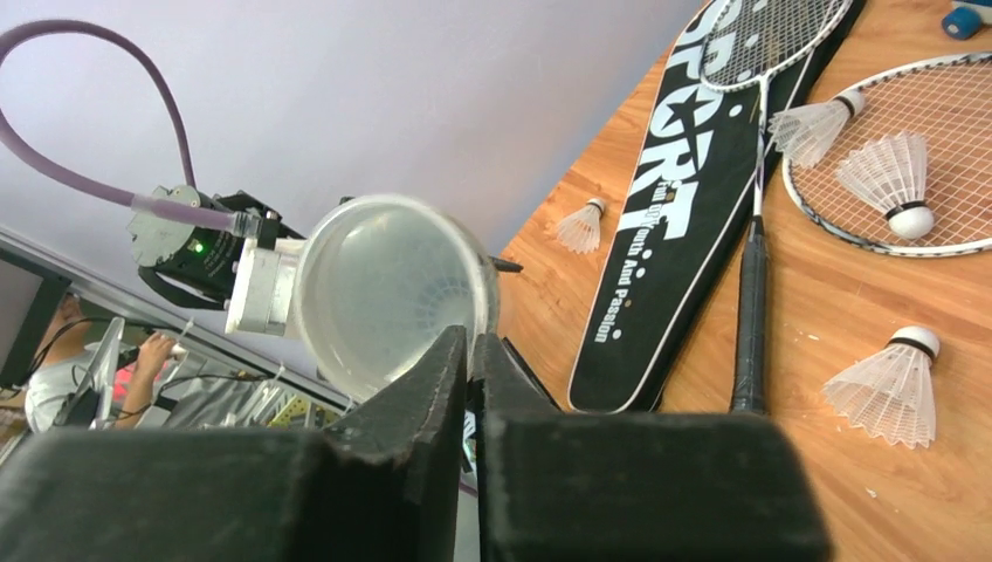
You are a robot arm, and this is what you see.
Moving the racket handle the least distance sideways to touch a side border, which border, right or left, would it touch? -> right
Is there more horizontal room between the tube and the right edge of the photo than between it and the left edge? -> yes
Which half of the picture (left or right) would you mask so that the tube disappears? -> left
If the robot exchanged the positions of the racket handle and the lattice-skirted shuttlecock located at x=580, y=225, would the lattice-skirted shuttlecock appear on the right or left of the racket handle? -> right
